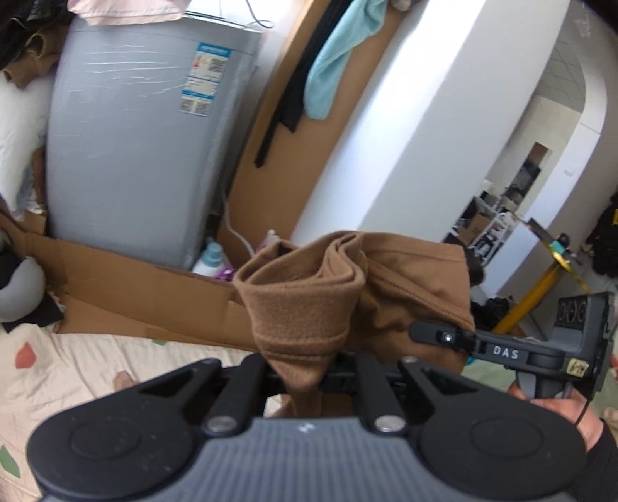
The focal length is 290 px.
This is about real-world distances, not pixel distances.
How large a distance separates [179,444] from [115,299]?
77.9 centimetres

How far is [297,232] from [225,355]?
44.7cm

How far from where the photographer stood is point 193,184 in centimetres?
65.7

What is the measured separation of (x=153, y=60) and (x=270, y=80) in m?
0.39

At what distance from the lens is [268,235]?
2.980 ft

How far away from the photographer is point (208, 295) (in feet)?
2.19

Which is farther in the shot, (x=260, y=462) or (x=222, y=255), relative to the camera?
(x=222, y=255)

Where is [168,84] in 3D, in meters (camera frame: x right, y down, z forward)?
(-0.313, -0.429, 0.486)

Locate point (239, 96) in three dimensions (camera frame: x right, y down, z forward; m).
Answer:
(-0.167, -0.438, 0.595)

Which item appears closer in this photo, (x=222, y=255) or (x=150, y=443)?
(x=150, y=443)

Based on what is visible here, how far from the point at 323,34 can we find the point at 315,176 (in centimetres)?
46.6

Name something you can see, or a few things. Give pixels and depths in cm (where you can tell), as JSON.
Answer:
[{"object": "teal garment", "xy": [340, 54], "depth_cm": 62.5}, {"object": "grey washing machine", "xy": [135, 135], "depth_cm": 54.5}, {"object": "bed", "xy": [58, 382]}, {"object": "patterned bedsheet", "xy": [77, 371], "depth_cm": 48.6}]

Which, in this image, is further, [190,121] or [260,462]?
[190,121]

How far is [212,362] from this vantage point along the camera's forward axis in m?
0.09

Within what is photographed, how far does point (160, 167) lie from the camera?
60.5 cm

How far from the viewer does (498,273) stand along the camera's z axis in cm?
184.3

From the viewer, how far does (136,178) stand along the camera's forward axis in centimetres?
60.6

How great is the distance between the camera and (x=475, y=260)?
1.00 m
